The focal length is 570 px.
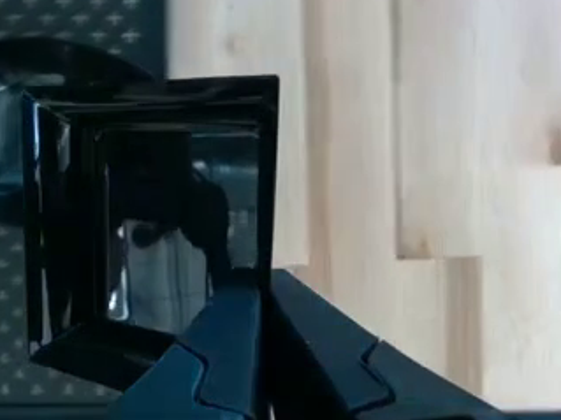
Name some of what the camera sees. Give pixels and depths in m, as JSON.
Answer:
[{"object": "glossy square dish", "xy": [159, 224], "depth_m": 0.129}]

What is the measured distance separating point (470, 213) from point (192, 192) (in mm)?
207

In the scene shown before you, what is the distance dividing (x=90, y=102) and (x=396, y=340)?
227 millimetres

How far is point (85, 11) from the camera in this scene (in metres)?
0.265

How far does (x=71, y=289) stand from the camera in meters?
0.127

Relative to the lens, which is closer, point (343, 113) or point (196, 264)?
point (196, 264)

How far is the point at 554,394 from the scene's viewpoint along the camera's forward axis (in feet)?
1.024

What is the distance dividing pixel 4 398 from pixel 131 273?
194mm

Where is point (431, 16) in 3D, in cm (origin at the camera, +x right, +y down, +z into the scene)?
(7.3, -9.5, 28.8)

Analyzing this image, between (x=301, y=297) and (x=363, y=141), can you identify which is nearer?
(x=301, y=297)

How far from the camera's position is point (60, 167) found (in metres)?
0.123

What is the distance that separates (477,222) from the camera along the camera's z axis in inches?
11.80

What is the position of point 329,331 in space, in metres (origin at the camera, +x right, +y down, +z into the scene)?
(0.007, 0.017, 0.080)

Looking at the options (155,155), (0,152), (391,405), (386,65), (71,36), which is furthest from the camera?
(386,65)

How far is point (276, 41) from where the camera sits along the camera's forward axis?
0.279m

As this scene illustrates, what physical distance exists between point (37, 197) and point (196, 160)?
36 mm

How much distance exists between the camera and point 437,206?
0.972 ft

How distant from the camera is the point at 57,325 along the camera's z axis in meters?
0.126
